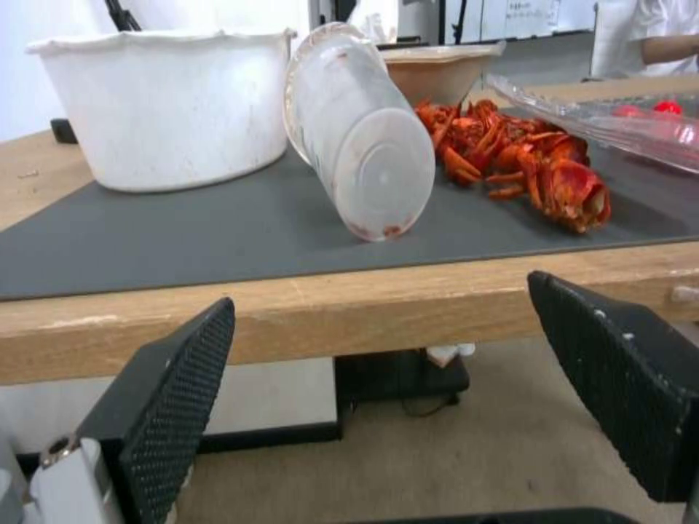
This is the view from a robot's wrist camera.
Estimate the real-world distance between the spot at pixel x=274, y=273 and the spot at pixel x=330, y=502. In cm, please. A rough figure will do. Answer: 88cm
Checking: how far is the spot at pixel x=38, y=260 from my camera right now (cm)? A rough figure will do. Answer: 21cm
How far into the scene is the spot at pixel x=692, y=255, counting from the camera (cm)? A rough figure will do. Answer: 17cm
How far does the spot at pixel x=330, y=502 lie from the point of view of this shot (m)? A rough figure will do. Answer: 0.92m
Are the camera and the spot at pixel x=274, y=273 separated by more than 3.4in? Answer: yep
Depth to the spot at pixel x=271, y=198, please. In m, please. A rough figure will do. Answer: 0.27m
